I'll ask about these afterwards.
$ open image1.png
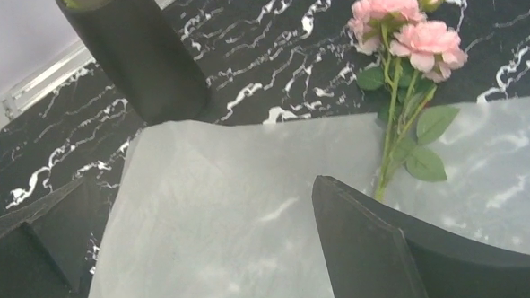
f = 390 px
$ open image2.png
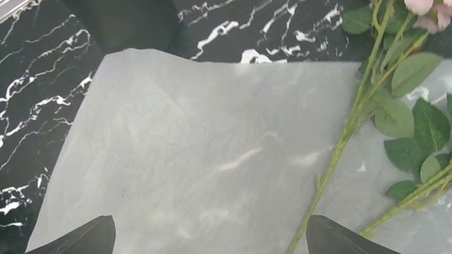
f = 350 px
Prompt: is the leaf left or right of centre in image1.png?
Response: Right

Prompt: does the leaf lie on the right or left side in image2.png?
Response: Right

